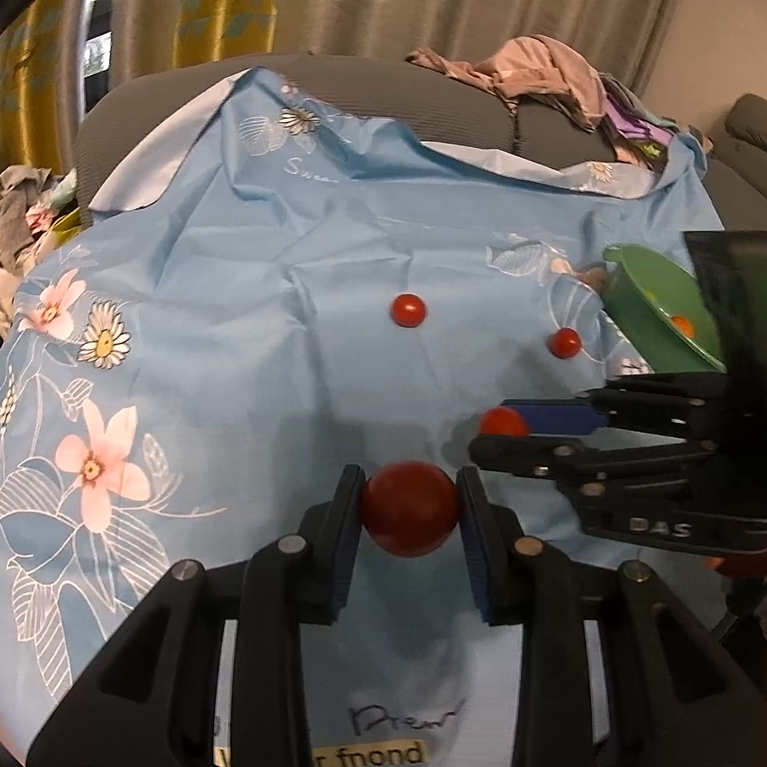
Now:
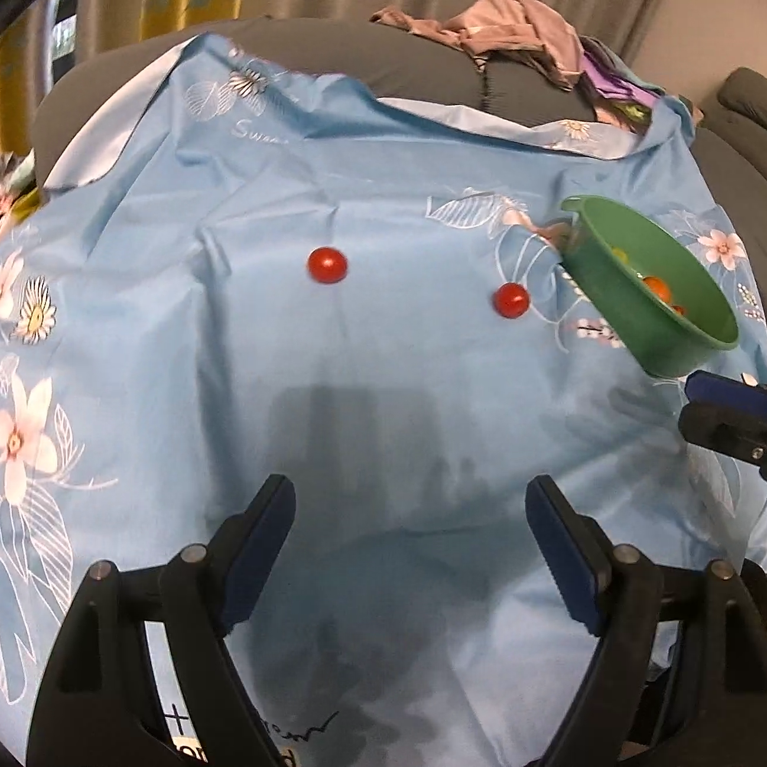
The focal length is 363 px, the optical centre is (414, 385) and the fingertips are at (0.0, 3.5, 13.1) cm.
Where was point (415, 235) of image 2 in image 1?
[479, 282]
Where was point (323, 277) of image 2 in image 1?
[407, 321]
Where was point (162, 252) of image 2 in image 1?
[249, 288]
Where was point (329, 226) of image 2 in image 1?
[405, 273]
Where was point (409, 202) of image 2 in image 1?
[471, 251]
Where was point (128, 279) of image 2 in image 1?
[215, 312]
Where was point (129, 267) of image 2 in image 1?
[212, 300]
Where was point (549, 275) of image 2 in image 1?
[594, 319]
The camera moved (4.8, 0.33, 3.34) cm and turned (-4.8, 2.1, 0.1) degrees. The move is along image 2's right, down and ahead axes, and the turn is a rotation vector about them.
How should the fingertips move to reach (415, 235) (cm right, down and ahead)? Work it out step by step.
Match in image 1: (479, 282)
Lens distortion: small
Without the rotation = (479, 282) rotated by (4.8, -2.1, -0.1) degrees = (467, 249)
Disparity in x = 467 - 415 = 52 px
Pixels from centre = 467 - 414 = 53 px
Depth = (focal length * move right - pixels from centre * move ahead) / disparity = (363 * 4.8 - 53 * 3.34) / 52 = (1742.4 - 177.02) / 52 = 1565.38 / 52 = 30.1 cm
Right of the camera ≈ 0.1 cm
Down from the camera ≈ -13.2 cm
From the fingertips = (right, down, depth) - fingertips = (0.1, -13.2, 30.1) - (0.0, 3.5, 13.1) = (0.1, -16.7, 17.0) cm
Would closing now pinch that exact spot? no
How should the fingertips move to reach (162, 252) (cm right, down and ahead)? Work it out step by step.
Match in image 1: (249, 288)
Lens distortion: too large to triangulate
Depth by eye ≈ 20.2 cm
Right of the camera ≈ -18.3 cm
Down from the camera ≈ -9.7 cm
From the fingertips = (right, down, depth) - fingertips = (-18.3, -9.7, 20.2) - (0.0, 3.5, 13.1) = (-18.3, -13.2, 7.1) cm
Would closing now pinch that exact spot? no
